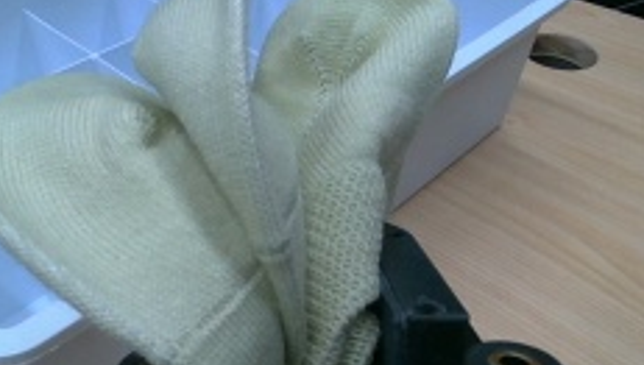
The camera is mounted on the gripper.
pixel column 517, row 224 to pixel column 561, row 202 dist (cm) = 3.1
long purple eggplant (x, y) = Not in the image
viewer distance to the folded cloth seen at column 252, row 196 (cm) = 7.4
